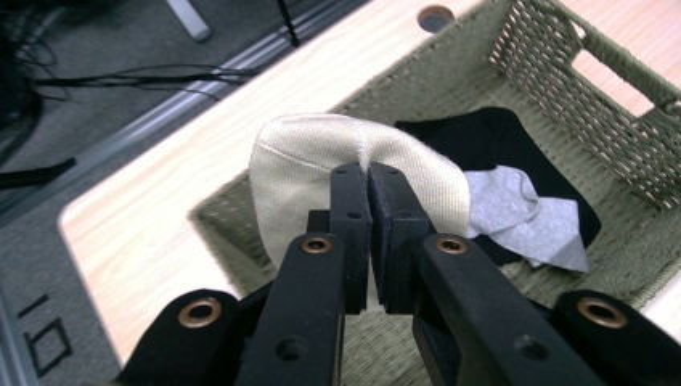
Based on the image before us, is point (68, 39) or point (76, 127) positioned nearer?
point (76, 127)

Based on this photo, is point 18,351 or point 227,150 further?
point 18,351

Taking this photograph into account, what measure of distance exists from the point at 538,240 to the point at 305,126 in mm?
304

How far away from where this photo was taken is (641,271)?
267 mm

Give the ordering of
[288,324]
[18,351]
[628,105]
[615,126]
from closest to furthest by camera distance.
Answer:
1. [288,324]
2. [615,126]
3. [628,105]
4. [18,351]

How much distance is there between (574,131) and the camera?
392 millimetres

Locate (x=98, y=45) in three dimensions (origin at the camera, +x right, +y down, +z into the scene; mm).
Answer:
(-962, -586, 1374)

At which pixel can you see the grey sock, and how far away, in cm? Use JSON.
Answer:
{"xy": [521, 217], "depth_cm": 34.3}

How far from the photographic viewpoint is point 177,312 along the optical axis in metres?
0.061

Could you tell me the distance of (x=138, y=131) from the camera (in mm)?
1217

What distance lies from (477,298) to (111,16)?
1.820 m

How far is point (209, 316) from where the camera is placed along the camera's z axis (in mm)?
61

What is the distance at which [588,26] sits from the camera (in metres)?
0.313

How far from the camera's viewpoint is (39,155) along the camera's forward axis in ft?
4.046

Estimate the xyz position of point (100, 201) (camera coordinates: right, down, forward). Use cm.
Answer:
(-29.9, 1.1, 43.0)

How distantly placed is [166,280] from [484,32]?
1.456ft

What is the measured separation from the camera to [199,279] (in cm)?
38.8

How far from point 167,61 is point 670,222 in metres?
1.485

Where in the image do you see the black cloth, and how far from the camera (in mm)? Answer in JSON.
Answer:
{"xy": [482, 134], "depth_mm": 399}
